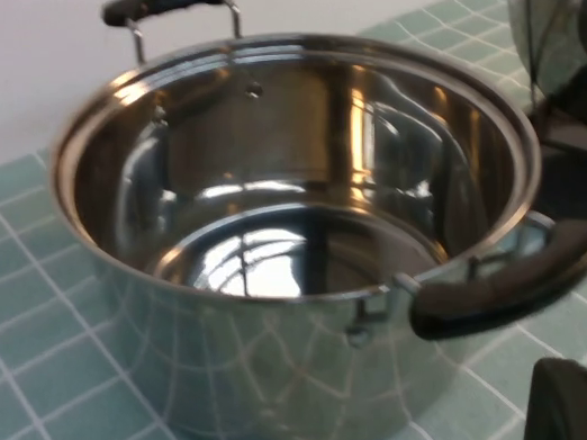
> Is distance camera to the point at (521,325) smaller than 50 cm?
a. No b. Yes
b.
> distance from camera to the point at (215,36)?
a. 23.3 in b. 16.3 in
a.
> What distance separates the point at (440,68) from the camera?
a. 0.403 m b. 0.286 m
a.
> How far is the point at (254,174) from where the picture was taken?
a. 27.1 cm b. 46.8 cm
b.
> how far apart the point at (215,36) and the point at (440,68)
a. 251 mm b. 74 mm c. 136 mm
a.
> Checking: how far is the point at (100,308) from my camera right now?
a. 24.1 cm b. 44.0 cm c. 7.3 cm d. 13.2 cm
b.
